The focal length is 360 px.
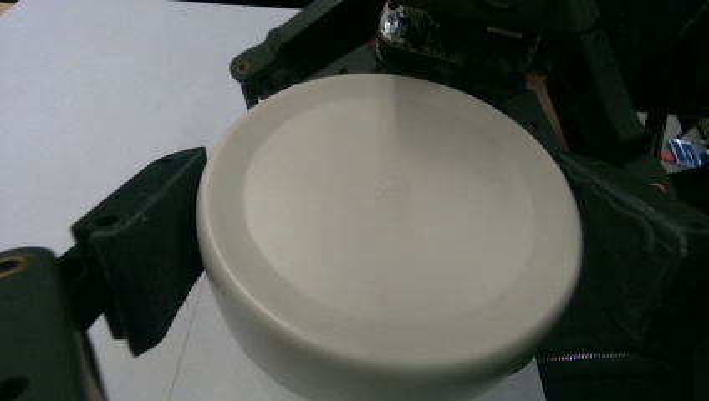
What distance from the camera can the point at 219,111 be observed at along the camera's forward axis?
12.86 inches

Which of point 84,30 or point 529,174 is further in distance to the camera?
point 84,30

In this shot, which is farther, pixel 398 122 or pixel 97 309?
pixel 398 122

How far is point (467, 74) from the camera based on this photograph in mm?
115

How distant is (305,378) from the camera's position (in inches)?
2.55

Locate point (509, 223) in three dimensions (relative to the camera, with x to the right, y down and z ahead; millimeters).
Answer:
(32, 5, 74)

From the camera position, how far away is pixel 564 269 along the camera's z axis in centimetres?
6.8

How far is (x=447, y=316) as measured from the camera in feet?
0.20

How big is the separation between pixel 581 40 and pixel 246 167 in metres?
0.10

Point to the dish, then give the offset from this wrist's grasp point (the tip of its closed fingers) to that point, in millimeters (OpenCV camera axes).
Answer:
[388,228], offset (2, 10, -36)

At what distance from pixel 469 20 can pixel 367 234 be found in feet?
0.25

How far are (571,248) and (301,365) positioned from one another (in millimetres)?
56

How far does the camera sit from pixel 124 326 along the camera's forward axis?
6.8cm

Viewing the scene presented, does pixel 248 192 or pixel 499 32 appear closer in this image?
pixel 248 192

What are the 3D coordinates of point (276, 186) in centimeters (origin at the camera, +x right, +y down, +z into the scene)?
(-1.6, -0.3, 7.6)

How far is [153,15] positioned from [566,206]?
19.68 inches

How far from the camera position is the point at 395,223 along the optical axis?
0.07m

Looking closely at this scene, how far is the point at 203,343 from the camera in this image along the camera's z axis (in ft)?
0.67
